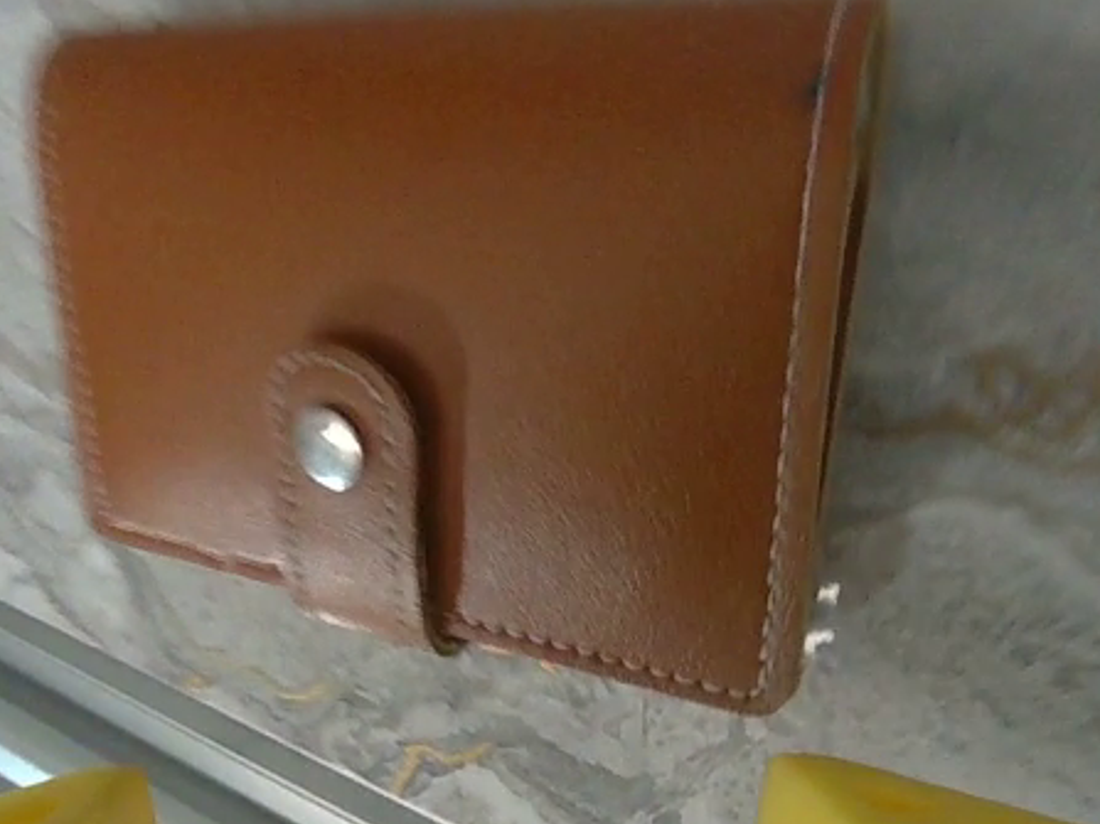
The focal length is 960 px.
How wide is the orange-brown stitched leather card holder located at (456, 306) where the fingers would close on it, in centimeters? 7.1 centimetres
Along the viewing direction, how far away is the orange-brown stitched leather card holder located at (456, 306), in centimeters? 10.2 centimetres
